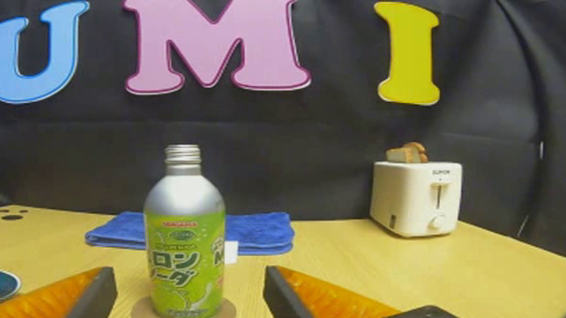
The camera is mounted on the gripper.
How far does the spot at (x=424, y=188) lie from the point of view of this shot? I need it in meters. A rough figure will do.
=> About 0.46 m.
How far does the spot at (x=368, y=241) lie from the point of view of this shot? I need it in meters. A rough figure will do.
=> About 0.50 m.
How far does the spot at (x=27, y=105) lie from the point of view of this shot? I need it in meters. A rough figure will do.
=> About 0.49 m.
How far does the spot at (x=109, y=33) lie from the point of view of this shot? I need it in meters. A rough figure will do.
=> About 0.51 m.
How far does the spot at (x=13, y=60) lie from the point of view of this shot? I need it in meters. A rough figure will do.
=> About 0.44 m.
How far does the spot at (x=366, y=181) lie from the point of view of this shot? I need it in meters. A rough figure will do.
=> About 0.65 m.
